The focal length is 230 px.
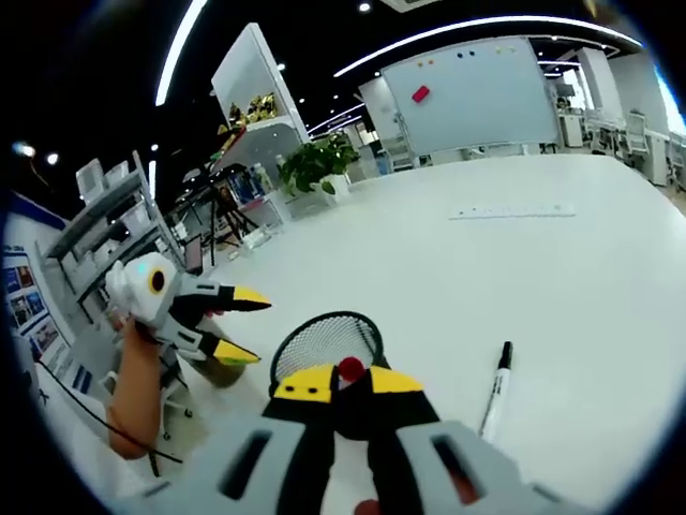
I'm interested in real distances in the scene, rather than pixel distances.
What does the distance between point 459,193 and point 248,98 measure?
1.40 metres

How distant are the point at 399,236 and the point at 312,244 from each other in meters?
0.27

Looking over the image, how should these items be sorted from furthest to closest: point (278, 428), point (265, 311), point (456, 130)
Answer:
1. point (456, 130)
2. point (265, 311)
3. point (278, 428)

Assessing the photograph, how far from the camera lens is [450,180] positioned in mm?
684

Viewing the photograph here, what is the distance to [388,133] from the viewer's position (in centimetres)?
438.0

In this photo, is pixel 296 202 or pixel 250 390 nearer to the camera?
pixel 250 390

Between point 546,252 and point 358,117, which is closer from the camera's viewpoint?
point 546,252

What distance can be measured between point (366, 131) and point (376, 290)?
5392mm

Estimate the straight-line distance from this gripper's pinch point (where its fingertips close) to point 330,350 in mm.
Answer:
69

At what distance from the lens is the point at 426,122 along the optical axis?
106.7cm

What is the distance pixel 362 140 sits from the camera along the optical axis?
16.346 ft

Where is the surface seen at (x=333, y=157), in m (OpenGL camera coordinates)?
(-0.082, 0.410, -0.859)

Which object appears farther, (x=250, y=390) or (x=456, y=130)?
(x=456, y=130)

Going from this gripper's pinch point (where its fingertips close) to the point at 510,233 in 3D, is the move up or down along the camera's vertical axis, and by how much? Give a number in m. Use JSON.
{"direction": "up", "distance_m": 0.098}

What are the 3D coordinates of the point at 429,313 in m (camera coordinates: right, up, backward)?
(0.095, -0.071, -0.267)

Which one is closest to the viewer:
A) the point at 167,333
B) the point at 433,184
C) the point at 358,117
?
the point at 167,333

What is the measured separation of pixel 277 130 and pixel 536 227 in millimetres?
1257

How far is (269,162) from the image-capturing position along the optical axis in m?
1.31

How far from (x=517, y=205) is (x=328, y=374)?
19.89 inches

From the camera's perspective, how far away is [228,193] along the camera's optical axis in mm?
1154

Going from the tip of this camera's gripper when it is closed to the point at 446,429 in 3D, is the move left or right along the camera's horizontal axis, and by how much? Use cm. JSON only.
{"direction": "right", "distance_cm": 1.6}

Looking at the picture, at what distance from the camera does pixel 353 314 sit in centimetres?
17.8

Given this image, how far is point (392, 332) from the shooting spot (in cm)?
26.6

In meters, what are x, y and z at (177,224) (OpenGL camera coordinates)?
(-4.672, 0.857, -4.577)

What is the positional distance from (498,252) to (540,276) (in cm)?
8.8

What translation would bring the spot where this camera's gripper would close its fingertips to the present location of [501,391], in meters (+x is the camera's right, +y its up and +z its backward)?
(0.112, -0.057, -0.006)

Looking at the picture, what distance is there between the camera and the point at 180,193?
4.22 metres
